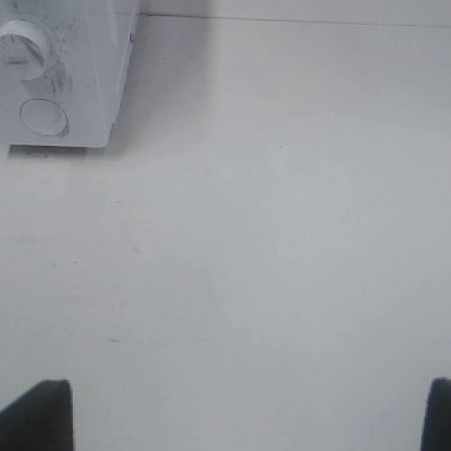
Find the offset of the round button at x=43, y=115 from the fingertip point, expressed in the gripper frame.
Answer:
Left: 15.3 cm / up: 0.8 cm / forward: 39.8 cm
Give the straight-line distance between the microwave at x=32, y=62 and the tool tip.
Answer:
38.7 cm
